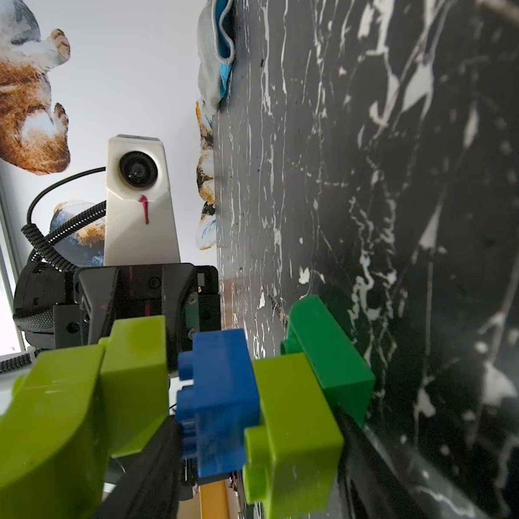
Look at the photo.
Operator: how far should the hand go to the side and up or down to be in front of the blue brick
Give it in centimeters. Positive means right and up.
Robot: -1.2, +2.4
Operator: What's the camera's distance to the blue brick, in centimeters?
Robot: 7.5
